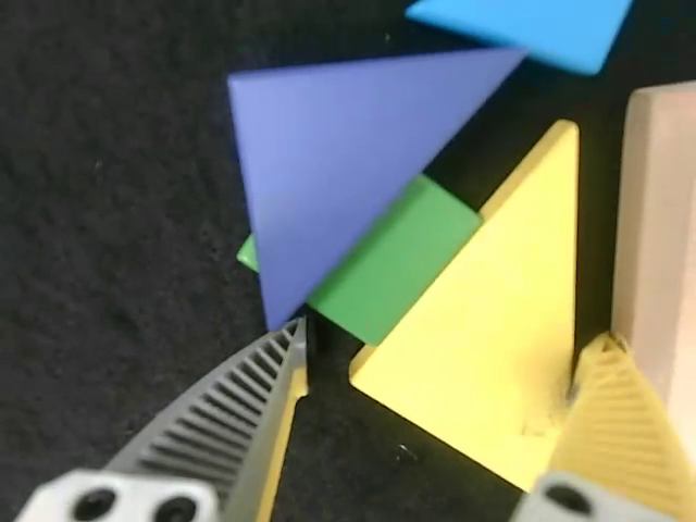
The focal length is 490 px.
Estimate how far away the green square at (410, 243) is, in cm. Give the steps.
Actual span ≈ 3.4 cm
Opposite edges: (339, 326), (451, 196)
Apparent span = √((451 − 339)² + (326 − 196)²) = 172 px
Depth = focal length × actual span ÷ apparent span = 490 × 3.4 ÷ 172 = 9.7 cm
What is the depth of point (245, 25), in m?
0.09
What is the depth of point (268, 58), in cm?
8.9
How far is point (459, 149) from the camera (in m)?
0.10
